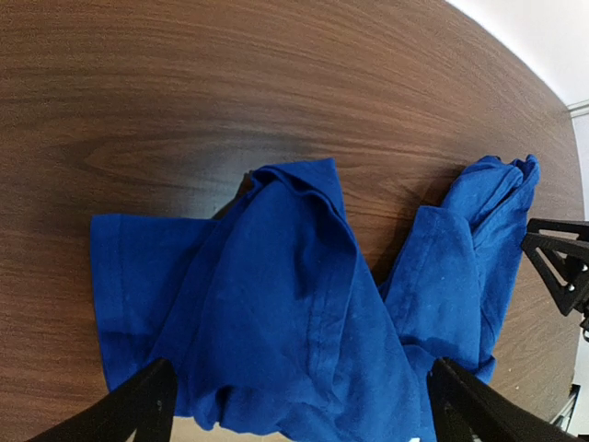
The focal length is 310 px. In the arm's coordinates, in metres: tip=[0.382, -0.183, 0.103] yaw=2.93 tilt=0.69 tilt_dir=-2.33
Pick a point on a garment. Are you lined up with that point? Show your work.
Garment: at (260, 301)
Spot straight below the gripper: (271, 361)
Gap right in the picture: about -0.003 m
Gap up in the picture: about 0.026 m
Picture right, in the arm's axes = (cos(yaw), sin(yaw)) = (cos(2.93), sin(2.93)) = (-0.978, 0.210)
Picture up, in the arm's axes = (-sin(yaw), cos(yaw)) = (-0.210, -0.978)
Move = gap right * picture right + gap up * picture up = -0.003 * (-0.978, 0.210) + 0.026 * (-0.210, -0.978) = (-0.003, -0.026) m
New position = tip + move = (0.382, -0.183) + (-0.003, -0.026) = (0.379, -0.209) m
Length of the move = sqrt((-0.003)^2 + (-0.026)^2) = 0.026 m
Lined up (within 0.02 m)? 0.026 >= 0.02, so no
